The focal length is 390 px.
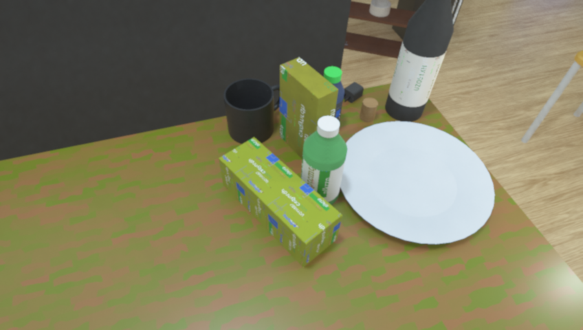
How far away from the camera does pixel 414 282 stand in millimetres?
566

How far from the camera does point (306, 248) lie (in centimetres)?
53.6

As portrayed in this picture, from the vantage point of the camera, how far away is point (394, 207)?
0.644 m

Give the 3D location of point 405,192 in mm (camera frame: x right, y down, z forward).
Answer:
(193, 46, 666)

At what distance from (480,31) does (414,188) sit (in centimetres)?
217.2

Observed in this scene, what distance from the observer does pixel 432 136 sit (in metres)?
0.739

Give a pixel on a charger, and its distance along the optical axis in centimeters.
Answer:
(353, 92), 79.5 centimeters

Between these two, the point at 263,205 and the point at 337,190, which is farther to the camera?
the point at 337,190

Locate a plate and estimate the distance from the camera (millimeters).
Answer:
(416, 183), 679 millimeters

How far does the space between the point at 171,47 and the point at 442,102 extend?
56.52 inches

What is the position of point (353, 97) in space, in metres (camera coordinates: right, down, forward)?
(0.126, -0.137, 0.799)

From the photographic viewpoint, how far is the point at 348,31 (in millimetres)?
2380

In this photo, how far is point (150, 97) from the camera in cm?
111.9

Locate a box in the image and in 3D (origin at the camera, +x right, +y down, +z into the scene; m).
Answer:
(280, 201), at (-0.015, 0.052, 0.566)

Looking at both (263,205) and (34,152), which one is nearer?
(263,205)

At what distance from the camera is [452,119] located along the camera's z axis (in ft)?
6.231

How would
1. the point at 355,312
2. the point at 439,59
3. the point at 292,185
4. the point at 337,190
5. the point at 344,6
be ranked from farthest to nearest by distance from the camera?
the point at 344,6
the point at 439,59
the point at 337,190
the point at 292,185
the point at 355,312

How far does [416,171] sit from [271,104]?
281 mm

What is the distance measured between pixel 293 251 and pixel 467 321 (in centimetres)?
25.4

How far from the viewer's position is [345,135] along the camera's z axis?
2.470 feet
